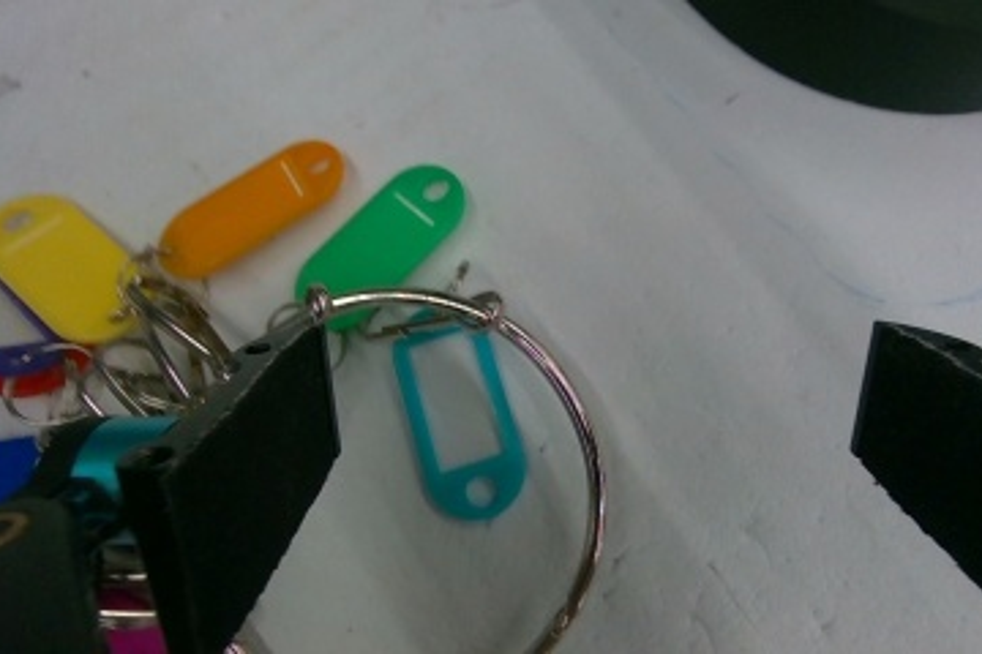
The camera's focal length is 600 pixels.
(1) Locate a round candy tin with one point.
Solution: no round candy tin in this image
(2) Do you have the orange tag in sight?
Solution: yes
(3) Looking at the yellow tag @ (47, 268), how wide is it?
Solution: roughly 0.9 in
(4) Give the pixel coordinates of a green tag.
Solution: (383, 238)
